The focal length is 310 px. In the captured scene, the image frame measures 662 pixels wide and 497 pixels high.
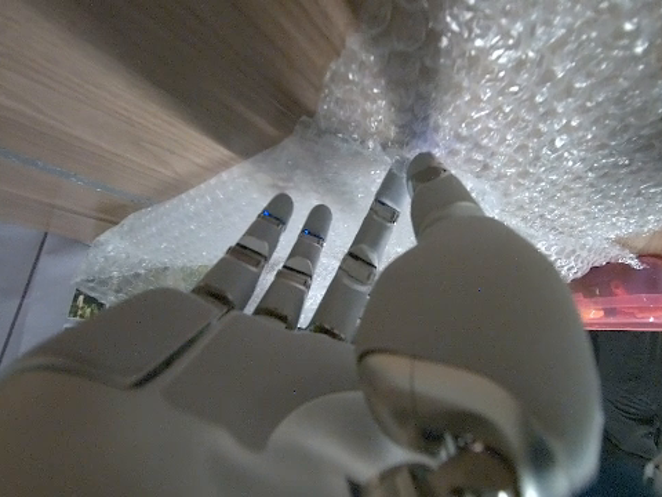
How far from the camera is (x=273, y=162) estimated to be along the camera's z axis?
0.169 m

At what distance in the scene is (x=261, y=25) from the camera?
0.328ft

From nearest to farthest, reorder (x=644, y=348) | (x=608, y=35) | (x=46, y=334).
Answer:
(x=608, y=35) < (x=46, y=334) < (x=644, y=348)

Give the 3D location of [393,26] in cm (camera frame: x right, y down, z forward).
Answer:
(1.9, -6.1, 9.1)

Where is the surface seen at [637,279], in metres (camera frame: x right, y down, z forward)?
(0.284, 0.026, 0.250)

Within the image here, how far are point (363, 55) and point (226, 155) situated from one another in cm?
10.4

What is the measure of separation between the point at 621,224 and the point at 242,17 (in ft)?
0.751

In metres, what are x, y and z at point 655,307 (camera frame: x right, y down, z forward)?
(0.293, 0.049, 0.241)

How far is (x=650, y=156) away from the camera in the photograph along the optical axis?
118 mm

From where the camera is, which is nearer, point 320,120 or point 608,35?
point 608,35

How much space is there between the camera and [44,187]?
273mm

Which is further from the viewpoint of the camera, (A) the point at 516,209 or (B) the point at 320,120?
(A) the point at 516,209

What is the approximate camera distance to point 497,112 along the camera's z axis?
0.112m

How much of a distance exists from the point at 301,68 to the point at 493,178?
105 mm

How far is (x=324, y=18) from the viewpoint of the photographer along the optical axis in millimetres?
94

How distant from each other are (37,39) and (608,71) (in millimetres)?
193

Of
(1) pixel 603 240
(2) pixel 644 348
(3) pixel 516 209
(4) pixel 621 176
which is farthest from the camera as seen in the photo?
(2) pixel 644 348

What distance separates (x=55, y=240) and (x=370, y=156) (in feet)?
1.581

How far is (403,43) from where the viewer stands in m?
0.095

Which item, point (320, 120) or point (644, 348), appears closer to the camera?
point (320, 120)

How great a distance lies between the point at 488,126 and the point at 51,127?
21.6 centimetres

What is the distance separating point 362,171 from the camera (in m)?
0.155

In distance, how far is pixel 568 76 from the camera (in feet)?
0.296
